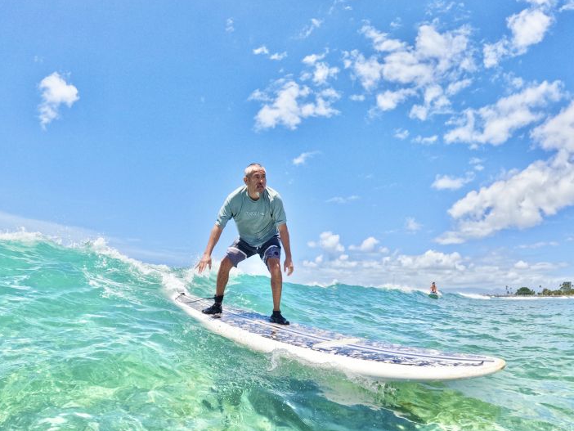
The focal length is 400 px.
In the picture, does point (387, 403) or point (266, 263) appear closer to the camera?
point (387, 403)

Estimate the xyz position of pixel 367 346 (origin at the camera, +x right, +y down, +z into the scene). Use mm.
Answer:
(1179, 1920, 5698)

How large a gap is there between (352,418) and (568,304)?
1575 inches

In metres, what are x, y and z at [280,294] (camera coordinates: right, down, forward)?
(-0.12, 1.43, 7.15)

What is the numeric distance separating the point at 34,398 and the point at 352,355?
3.51 metres

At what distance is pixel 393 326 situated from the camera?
1130cm

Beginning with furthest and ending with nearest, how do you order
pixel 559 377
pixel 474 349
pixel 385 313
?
pixel 385 313
pixel 474 349
pixel 559 377

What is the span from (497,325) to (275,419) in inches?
476

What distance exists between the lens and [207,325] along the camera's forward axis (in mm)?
7373

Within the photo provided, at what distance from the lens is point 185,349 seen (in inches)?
233

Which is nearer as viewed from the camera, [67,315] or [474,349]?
[67,315]

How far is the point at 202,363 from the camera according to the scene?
5.39 metres

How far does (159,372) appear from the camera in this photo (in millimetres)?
4841

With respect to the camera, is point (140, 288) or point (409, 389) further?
point (140, 288)

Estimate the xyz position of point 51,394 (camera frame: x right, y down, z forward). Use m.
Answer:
(-2.35, 1.80, 4.06)

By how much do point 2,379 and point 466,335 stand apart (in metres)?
10.0

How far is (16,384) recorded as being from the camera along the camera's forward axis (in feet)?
13.6

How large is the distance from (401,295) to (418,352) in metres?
24.6

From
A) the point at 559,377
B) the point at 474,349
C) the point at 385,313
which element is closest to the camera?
the point at 559,377

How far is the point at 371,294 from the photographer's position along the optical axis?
2577 centimetres

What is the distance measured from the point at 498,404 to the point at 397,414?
4.58 feet

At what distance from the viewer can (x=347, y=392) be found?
487 cm

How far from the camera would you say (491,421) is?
4.19 meters
